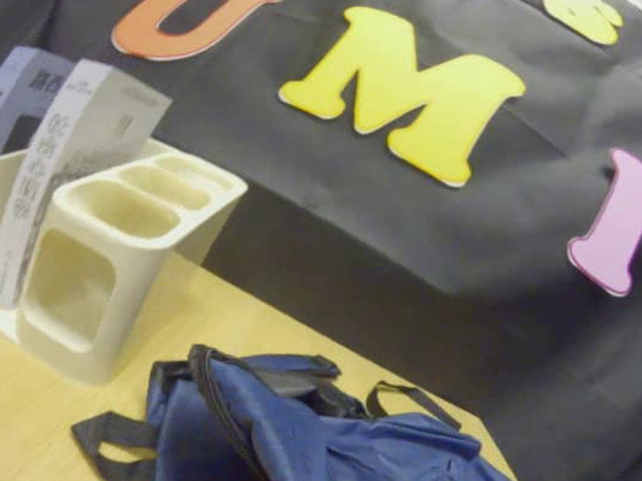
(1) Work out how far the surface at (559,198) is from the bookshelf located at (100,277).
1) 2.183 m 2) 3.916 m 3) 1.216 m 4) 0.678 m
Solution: 4)
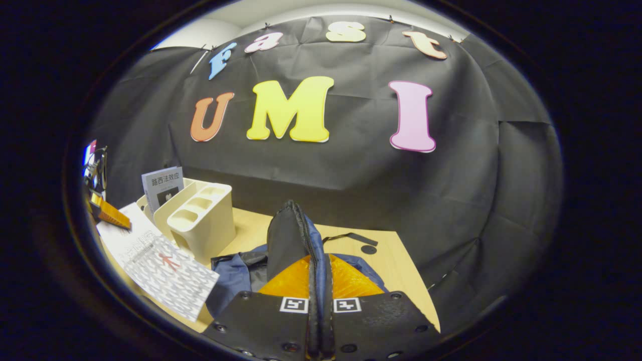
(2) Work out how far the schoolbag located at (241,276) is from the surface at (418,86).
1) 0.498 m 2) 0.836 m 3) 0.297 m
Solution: 2)
